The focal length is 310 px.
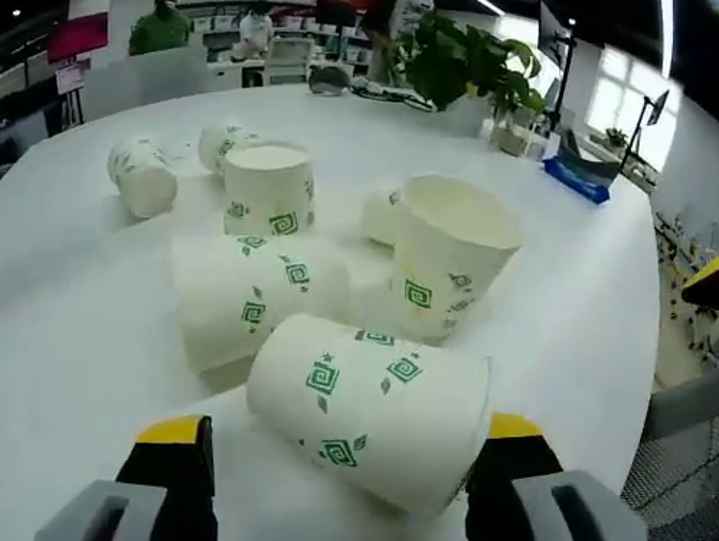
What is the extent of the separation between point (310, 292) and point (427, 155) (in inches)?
16.20

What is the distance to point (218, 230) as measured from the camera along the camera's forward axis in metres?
0.242

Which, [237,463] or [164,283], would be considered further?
[164,283]

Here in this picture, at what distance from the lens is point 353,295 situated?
0.209 meters

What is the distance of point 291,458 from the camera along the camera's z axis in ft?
0.401

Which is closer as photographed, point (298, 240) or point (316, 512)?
point (316, 512)

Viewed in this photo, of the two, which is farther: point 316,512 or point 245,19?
point 245,19

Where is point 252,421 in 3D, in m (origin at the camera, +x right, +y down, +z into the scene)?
(-0.052, 0.076, 0.132)

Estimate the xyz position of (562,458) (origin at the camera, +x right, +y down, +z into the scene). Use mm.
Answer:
(129, 114, 130)

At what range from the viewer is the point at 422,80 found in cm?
61.3

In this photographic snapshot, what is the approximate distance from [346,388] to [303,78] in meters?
3.093

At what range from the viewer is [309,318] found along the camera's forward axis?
126 mm

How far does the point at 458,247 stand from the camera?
13.0 centimetres

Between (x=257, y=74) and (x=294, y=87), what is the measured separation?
2012mm

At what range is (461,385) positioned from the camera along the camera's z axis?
9.3cm

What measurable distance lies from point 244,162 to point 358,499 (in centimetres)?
18.6

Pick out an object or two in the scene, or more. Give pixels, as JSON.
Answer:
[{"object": "white desk", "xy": [41, 333]}]

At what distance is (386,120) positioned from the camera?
628mm
